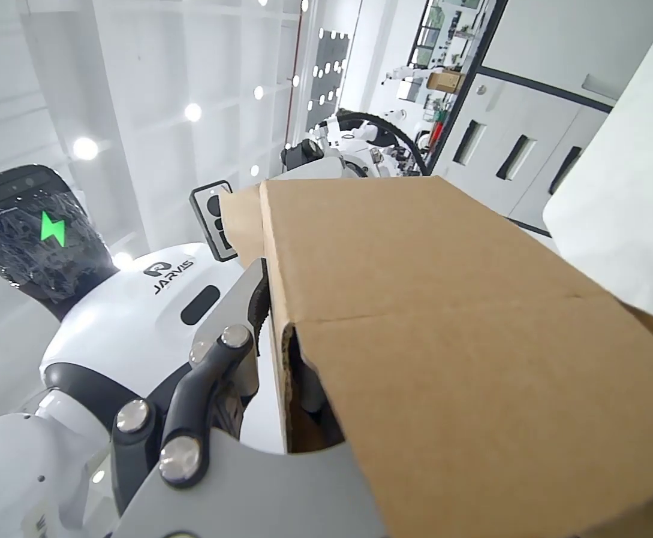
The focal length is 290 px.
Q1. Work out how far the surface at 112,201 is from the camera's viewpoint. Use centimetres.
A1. 368.0 cm.

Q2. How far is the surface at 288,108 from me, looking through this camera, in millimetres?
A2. 6359 mm.

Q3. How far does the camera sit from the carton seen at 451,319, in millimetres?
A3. 77 mm.

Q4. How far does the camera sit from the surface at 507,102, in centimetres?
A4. 86.3 cm.

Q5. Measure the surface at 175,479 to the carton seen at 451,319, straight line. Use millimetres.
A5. 72 mm.

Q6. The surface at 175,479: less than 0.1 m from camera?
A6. Yes.

